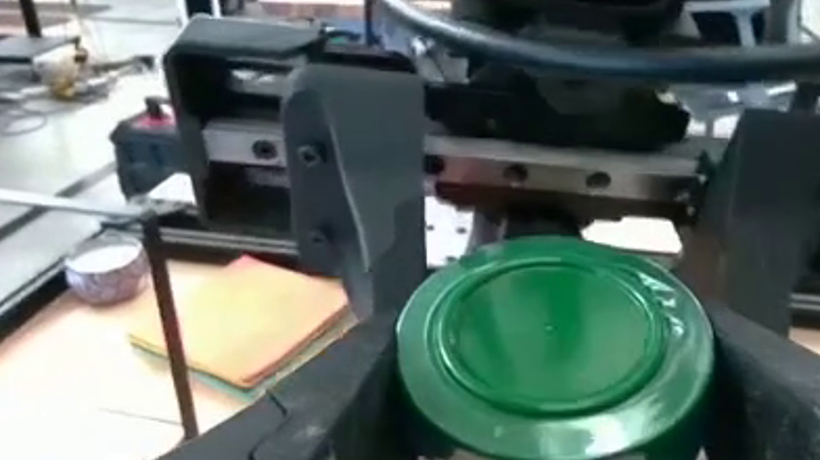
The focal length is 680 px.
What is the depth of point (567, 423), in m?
0.081
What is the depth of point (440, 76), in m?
0.158
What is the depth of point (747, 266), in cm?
13.5
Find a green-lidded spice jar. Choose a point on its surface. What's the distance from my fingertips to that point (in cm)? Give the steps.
Where the fingertips would meet: at (544, 336), depth ≈ 11.0 cm
Green-lidded spice jar: at (553, 331), depth ≈ 9.1 cm
Ahead = object depth - fingertip depth = 9.1 - 11.0 = -1.9 cm
Right of the fingertips ≈ -0.1 cm
Down from the fingertips ≈ -0.4 cm
Distance = √(ahead² + right² + down²) = √((-1.9)² + (-0.1)² + (-0.4)²) = 1.9 cm
